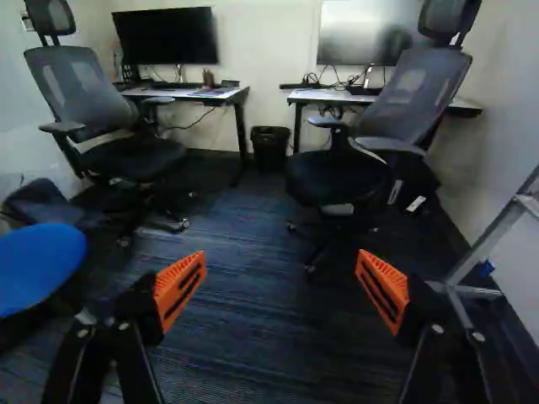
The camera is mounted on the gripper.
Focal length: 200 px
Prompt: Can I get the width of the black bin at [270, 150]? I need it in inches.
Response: 12.3 in

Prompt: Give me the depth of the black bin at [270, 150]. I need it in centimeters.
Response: 194.4 cm

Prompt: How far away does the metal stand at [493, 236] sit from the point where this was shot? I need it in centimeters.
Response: 74.8 cm

